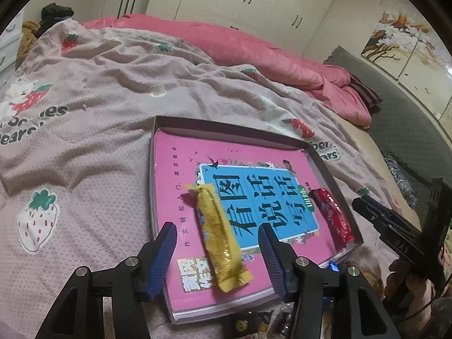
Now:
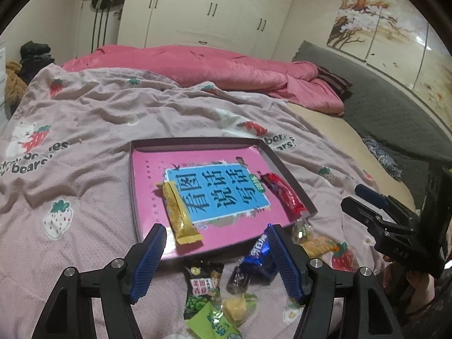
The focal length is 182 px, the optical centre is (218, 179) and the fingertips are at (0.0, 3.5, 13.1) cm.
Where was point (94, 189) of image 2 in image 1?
[93, 180]
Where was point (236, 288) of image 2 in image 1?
[281, 338]
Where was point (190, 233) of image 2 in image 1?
[237, 272]
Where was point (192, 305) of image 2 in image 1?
out of view
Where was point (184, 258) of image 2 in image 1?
[230, 311]
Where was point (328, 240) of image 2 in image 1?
[370, 276]
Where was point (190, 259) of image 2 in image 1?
[237, 312]
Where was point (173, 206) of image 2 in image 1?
[214, 228]
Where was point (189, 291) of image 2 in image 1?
out of view
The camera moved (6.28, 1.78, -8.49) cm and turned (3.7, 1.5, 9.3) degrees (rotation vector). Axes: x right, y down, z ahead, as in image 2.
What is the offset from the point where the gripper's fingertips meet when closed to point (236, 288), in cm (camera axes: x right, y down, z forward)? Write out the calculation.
In image 1: (281, 338)
Lens distortion: too large to triangulate
Depth ~ 19.6 cm
Right of the camera ~ 2.1 cm
Down from the camera ~ 13.5 cm
From the fingertips = (right, down, depth) - fingertips = (2.1, 13.5, 19.6) - (0.0, 3.5, 13.1) = (2.1, 10.0, 6.5) cm
Between the fingers? no
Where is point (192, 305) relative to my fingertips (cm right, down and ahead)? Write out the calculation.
In image 1: out of view, so can't triangulate
Depth ~ 16.7 cm
Right of the camera ~ -2.9 cm
Down from the camera ~ 14.3 cm
From the fingertips = (right, down, depth) - fingertips = (-2.9, 14.3, 16.7) - (0.0, 3.5, 13.1) = (-2.9, 10.8, 3.6) cm
Between the fingers? no
